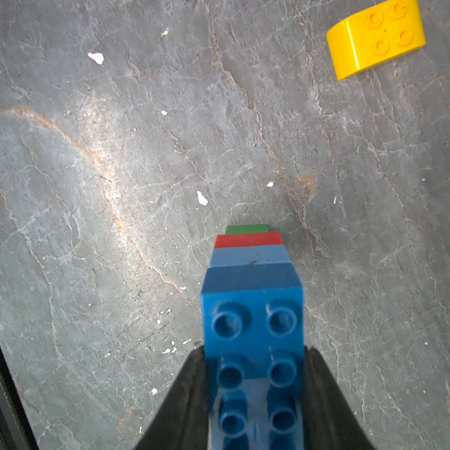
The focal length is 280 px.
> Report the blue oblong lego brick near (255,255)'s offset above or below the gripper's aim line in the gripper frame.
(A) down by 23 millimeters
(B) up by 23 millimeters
B
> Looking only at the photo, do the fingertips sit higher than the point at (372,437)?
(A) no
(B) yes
B
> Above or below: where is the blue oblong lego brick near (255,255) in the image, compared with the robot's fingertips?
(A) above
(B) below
A
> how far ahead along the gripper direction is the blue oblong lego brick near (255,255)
29 millimeters.
